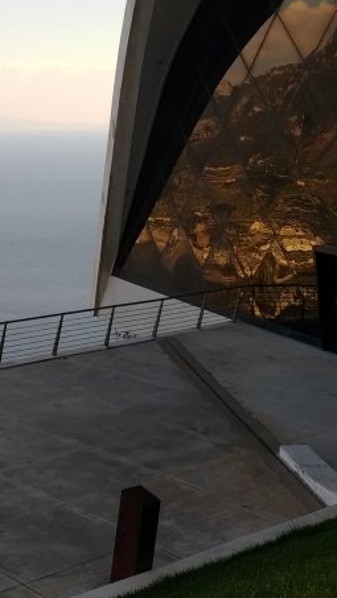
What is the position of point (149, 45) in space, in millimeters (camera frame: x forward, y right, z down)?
(20759, -391, -5430)

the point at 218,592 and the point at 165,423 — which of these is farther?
the point at 165,423

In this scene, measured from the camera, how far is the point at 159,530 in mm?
9346

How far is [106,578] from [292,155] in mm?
10837

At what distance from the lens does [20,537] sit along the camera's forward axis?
30.1ft

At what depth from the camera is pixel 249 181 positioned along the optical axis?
749 inches

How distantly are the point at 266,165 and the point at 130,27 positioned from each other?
14.5 feet

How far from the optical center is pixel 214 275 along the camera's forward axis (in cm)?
2016

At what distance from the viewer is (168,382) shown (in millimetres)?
14276

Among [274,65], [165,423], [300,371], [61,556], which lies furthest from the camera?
[274,65]

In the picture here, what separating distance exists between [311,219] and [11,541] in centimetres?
984

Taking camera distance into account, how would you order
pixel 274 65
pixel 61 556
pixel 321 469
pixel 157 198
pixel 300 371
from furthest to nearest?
pixel 157 198 → pixel 274 65 → pixel 300 371 → pixel 321 469 → pixel 61 556

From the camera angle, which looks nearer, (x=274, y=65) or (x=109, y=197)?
(x=274, y=65)

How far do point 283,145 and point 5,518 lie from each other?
10.3 m

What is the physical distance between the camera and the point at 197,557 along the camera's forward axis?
8052mm

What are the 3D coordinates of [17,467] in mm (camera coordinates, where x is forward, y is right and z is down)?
(10828, -1596, 1759)

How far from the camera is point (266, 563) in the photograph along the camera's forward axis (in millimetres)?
7526

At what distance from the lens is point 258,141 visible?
735 inches

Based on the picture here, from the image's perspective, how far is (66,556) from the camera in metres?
8.80

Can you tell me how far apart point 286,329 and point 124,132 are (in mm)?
6400

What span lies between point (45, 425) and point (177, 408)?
1781 mm

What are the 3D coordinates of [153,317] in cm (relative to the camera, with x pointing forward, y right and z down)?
(2217, -32, 38)

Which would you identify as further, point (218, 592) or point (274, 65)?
point (274, 65)
